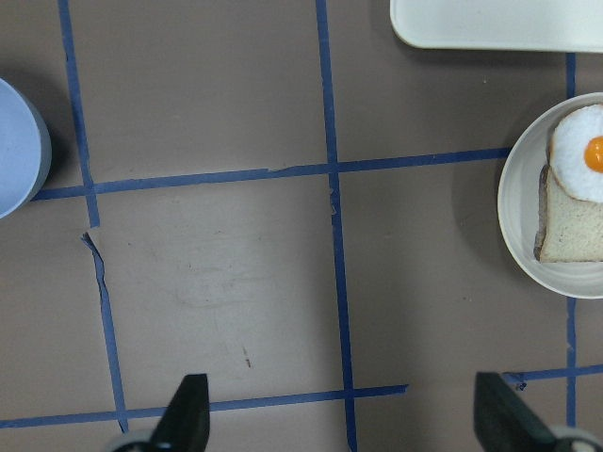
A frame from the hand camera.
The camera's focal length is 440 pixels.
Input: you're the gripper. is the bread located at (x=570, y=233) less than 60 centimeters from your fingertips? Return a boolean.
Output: true
